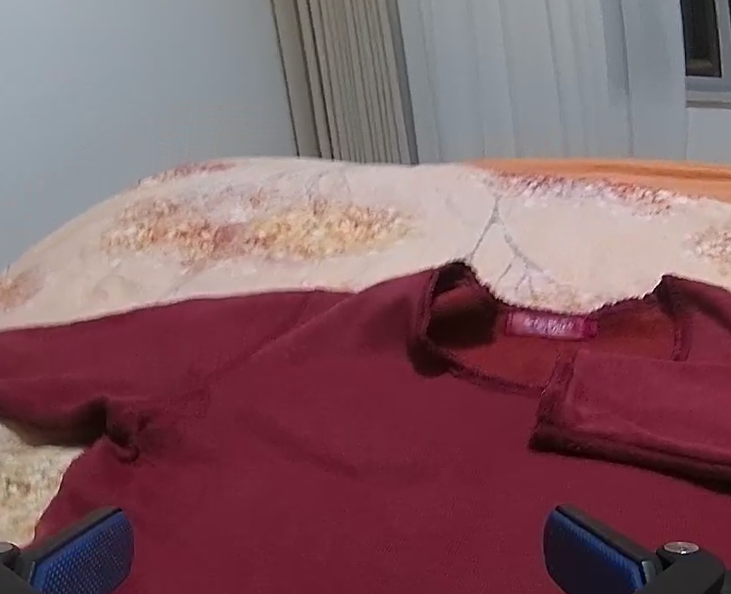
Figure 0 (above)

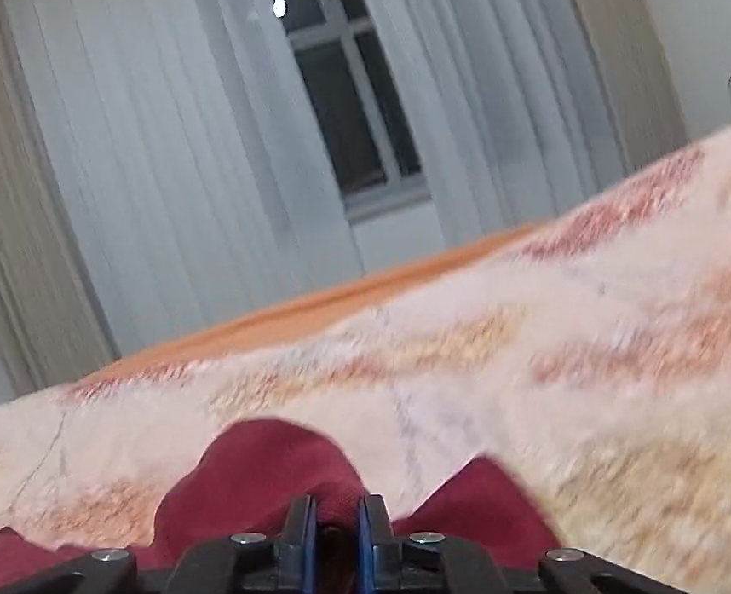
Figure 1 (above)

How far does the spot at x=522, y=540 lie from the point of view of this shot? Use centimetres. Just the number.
22.8
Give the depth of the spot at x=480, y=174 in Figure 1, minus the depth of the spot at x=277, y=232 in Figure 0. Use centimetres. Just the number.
204.3
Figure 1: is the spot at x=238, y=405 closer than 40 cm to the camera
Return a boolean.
False
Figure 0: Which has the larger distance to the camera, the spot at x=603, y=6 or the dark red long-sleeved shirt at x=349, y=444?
spot at x=603, y=6
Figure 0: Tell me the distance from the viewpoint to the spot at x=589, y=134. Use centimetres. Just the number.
236.7
